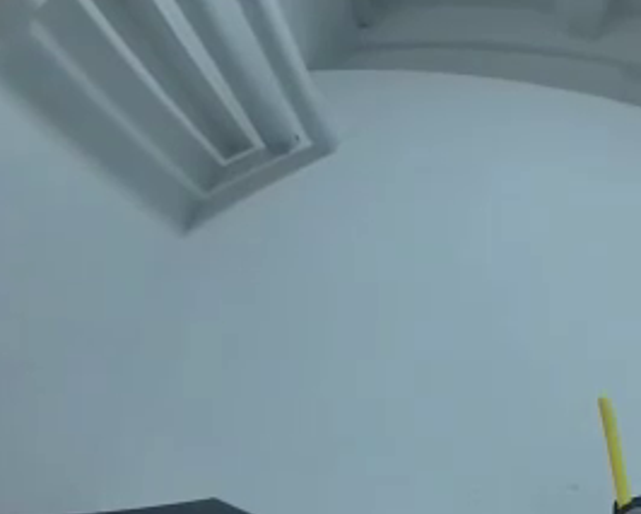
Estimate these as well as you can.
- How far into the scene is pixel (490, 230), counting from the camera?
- about 114.9 centimeters
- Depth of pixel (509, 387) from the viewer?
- about 88.4 centimeters
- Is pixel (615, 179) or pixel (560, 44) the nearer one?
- pixel (615, 179)
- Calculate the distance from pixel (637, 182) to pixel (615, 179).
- about 8.8 centimeters
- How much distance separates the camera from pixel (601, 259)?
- about 94.2 centimeters
